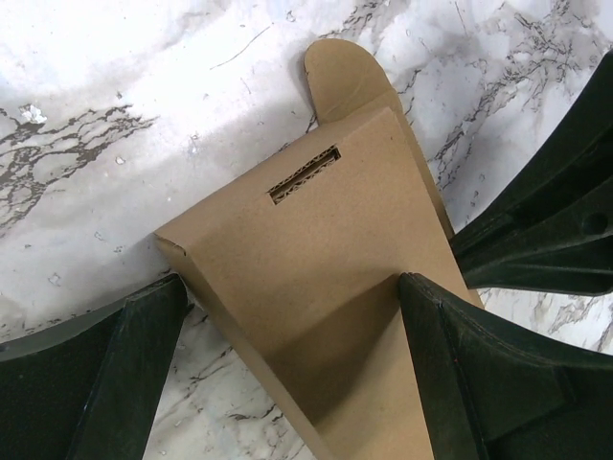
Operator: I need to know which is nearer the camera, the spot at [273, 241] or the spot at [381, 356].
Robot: The spot at [273, 241]
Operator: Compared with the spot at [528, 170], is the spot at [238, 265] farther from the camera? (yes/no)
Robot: No
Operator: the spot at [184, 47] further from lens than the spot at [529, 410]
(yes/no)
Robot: Yes
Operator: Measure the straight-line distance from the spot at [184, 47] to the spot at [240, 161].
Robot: 49 mm
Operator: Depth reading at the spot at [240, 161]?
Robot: 164 mm
